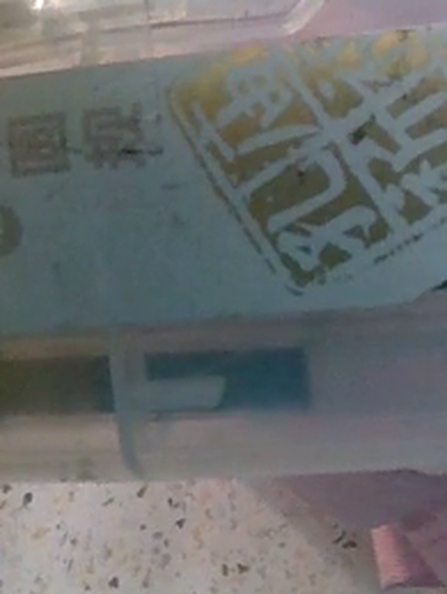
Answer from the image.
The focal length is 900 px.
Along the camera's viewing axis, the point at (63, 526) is 190 millimeters out.
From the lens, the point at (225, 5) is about 73 millimeters away.
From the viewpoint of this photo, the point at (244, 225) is 72 millimeters away.
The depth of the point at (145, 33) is 74 millimeters.
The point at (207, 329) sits 77 millimeters from the camera.
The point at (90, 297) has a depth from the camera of 75 millimeters.
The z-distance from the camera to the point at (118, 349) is 78 millimeters.
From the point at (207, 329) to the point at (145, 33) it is 25 millimeters.
